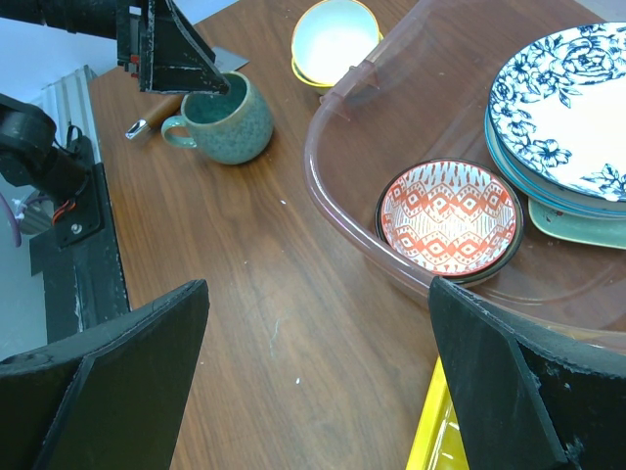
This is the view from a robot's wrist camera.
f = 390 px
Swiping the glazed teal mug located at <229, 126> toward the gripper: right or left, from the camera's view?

Right.

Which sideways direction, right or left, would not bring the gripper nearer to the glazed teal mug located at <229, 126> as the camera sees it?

Right.

